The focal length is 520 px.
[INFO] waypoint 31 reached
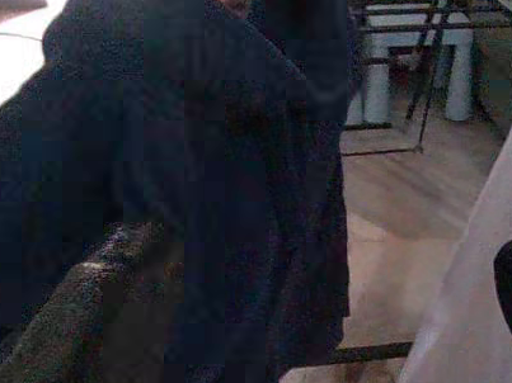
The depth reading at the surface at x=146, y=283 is 80mm.
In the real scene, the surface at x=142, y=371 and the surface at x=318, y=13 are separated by 171mm, point to point.
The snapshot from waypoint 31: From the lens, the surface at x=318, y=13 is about 213mm away.
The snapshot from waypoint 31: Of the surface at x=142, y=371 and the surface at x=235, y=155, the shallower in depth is the surface at x=142, y=371.
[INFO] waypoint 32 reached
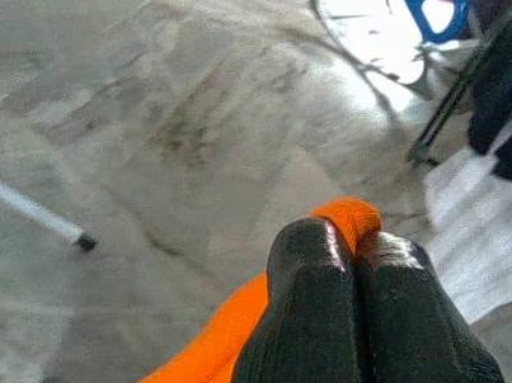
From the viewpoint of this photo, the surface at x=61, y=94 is 1232mm away.
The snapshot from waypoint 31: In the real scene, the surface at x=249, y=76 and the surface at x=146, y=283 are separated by 82mm, point to point.
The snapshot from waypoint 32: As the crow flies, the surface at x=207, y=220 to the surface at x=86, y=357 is 365mm.
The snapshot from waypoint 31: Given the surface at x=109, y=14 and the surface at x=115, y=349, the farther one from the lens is the surface at x=109, y=14.
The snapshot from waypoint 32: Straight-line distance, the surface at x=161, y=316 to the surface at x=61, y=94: 613mm.
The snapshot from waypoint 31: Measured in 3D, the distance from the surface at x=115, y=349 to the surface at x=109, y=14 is 74mm.
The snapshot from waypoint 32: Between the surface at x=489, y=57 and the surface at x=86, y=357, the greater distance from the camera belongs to the surface at x=489, y=57.
